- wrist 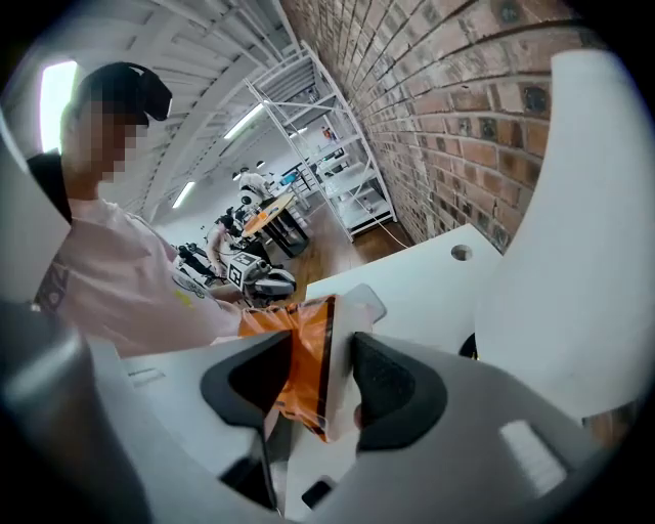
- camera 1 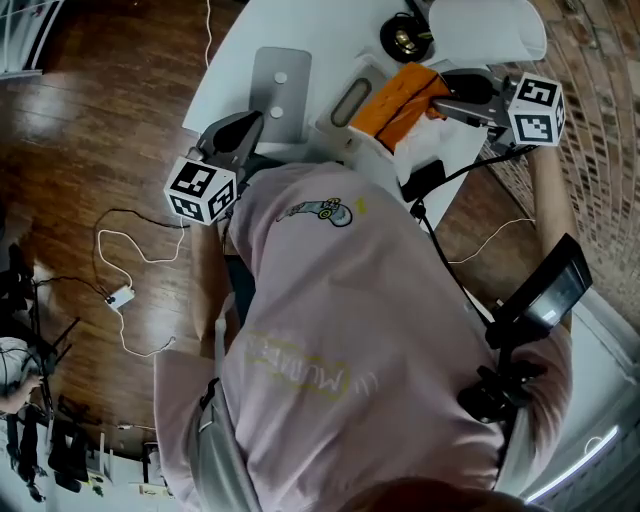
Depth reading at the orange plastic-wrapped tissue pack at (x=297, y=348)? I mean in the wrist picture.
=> ~0.098 m
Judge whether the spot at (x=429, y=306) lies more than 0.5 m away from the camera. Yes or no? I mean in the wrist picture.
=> no
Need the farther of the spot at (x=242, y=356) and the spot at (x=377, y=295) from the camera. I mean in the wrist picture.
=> the spot at (x=377, y=295)
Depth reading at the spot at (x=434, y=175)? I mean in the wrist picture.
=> ~0.446 m
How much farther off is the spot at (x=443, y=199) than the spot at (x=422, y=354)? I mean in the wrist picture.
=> ~0.391 m
